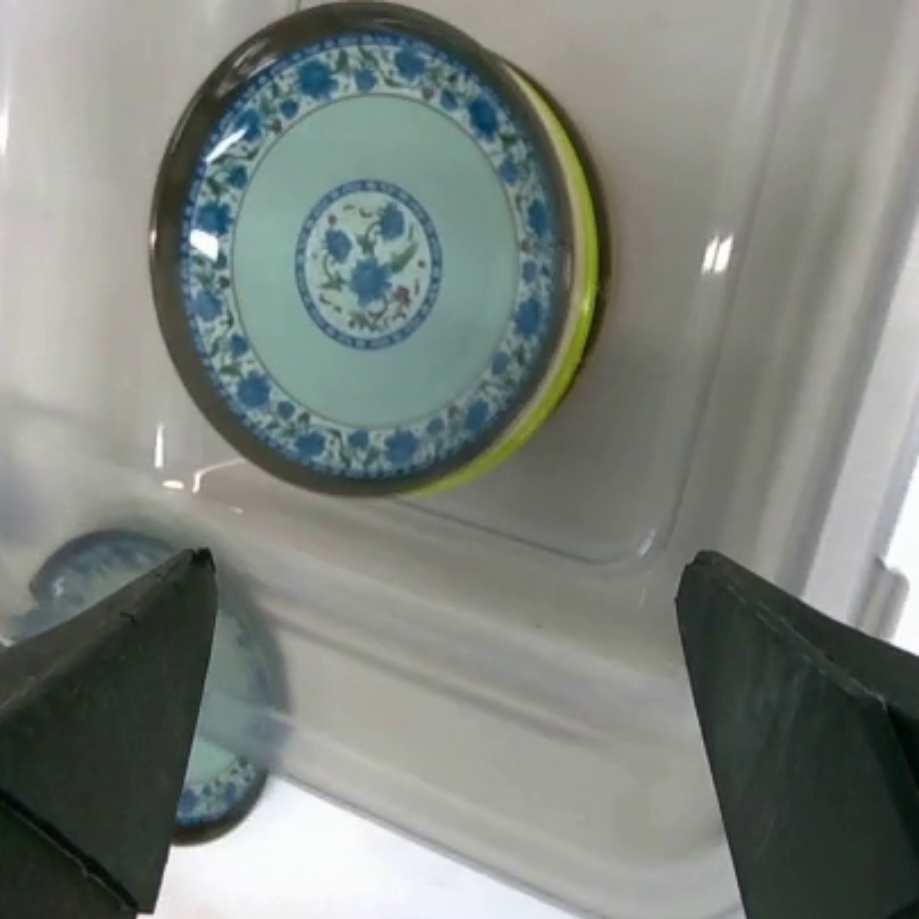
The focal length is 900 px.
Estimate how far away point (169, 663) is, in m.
0.123
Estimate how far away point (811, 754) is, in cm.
9.6
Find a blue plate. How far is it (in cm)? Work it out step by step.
Position in the image: (364, 253)
Edges: (363, 3), (363, 491)
Span in the image = 491 - 3 = 488 px
True span ≈ 14.8 cm
Depth = focal length · true span / span in the image = 900 · 14.8 / 488 = 27.3 cm
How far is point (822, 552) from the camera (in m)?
0.290
